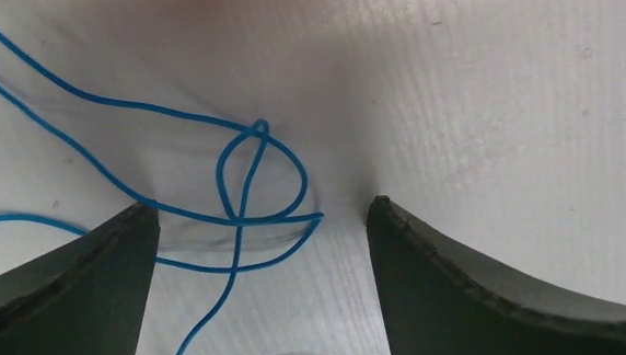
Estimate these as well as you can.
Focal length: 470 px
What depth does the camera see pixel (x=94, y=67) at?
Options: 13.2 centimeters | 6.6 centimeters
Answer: 13.2 centimeters
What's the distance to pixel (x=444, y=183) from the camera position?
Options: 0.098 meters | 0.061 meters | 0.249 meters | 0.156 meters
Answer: 0.156 meters
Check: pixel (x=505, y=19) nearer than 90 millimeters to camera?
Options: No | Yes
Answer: No
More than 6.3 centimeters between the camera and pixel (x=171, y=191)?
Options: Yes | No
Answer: Yes
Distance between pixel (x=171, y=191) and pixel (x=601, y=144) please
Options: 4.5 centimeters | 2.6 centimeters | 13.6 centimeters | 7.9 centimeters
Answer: 13.6 centimeters
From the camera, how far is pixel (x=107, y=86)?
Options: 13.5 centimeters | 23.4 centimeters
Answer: 13.5 centimeters
